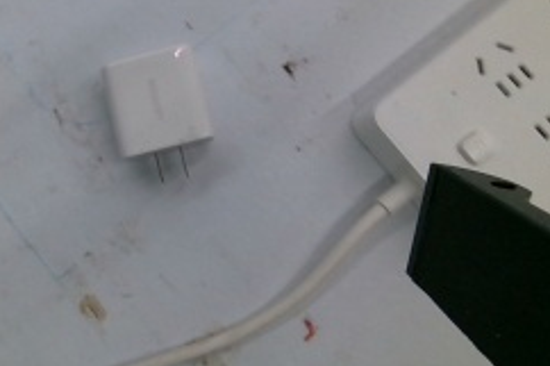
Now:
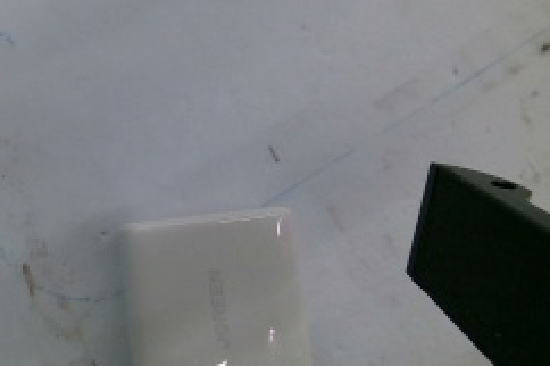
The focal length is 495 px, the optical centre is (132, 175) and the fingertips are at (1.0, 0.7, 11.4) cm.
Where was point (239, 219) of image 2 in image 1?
[161, 51]
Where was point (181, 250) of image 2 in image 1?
[132, 72]
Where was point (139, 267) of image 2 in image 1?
[112, 86]
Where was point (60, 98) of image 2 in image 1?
[62, 13]
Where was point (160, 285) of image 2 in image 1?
[123, 92]
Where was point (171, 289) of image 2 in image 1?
[129, 93]
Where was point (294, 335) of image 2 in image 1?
[196, 104]
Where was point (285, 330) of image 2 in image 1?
[191, 103]
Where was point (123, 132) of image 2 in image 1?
[100, 26]
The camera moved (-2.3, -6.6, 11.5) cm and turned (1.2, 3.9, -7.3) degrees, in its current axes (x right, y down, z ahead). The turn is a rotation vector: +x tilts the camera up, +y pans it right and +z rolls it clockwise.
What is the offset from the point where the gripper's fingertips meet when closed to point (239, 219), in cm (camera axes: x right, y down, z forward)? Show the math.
Same point in image 1: (161, 51)
Lens distortion: small
With the camera's turn undone = (161, 51) rotated by (-1.2, -3.9, 7.3) degrees = (142, 65)
Disparity in y = 65 − 219 = -154 px
Pixels from centre = 65 − 175 = -110 px
Depth = (focal length × move down − pixels from centre × move ahead) ÷ disparity = (495 × (-6.6) − (-110) × 11.5) ÷ (-154) = (-3267 − (-1265)) ÷ (-154) = -2002 ÷ (-154) = 13.0 cm
Right of the camera = (x − centre x) × depth ÷ focal length = (239 − 132) × 13.0 ÷ 495 = 2.8 cm
Down from the camera = (y − centre y) × depth ÷ focal length = (219 − 175) × 13.0 ÷ 495 = 1.2 cm
Offset = (right, down, depth) − fingertips = (2.8, 1.2, 13.0) − (1.0, 0.7, 11.4) = (1.8, 0.5, 1.6) cm
Between the fingers? no
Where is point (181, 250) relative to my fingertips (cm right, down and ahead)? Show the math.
Same point in image 1: (132, 72)
Lens distortion: small
With the camera's turn undone = (132, 72) rotated by (-1.2, -3.9, 7.3) degrees = (111, 81)
Disparity in y = 81 − 250 = -169 px
Pixels from centre = 81 − 175 = -94 px
Depth = (focal length × move down − pixels from centre × move ahead) ÷ disparity = (495 × (-6.6) − (-94) × 11.5) ÷ (-169) = (-3267 − (-1081)) ÷ (-169) = -2186 ÷ (-169) = 12.9 cm
Right of the camera = (x − centre x) × depth ÷ focal length = (181 − 132) × 12.9 ÷ 495 = 1.3 cm
Down from the camera = (y − centre y) × depth ÷ focal length = (250 − 175) × 12.9 ÷ 495 = 2.0 cm
Offset = (right, down, depth) − fingertips = (1.3, 2.0, 12.9) − (1.0, 0.7, 11.4) = (0.3, 1.3, 1.5) cm
Between the fingers? maybe
